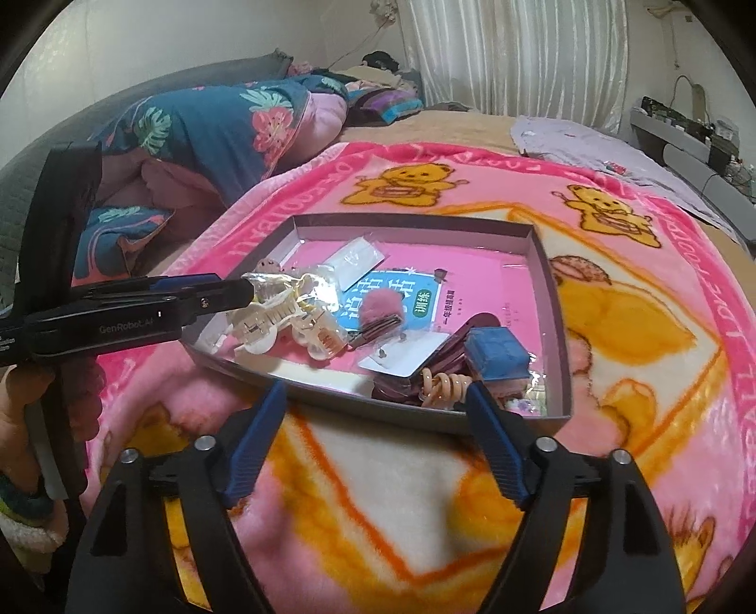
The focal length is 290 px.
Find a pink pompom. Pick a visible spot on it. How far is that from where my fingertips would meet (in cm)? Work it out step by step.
Where the fingertips would meet: at (377, 389), depth ≈ 12.9 cm
Pink pompom: at (382, 303), depth ≈ 22.1 cm
Ahead = object depth - fingertip depth = 22.1 - 12.9 = 9.2 cm
Right of the fingertips ≈ 0.4 cm
Down from the fingertips ≈ -4.1 cm
Straight-line distance = sqrt(ahead^2 + right^2 + down^2) = sqrt(9.2^2 + 0.4^2 + (-4.1)^2) = 10.1 cm
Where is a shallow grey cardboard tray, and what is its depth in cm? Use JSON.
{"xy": [494, 235], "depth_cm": 29.9}
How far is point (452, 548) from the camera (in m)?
0.116
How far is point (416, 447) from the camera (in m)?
0.169
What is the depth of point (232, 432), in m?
0.076
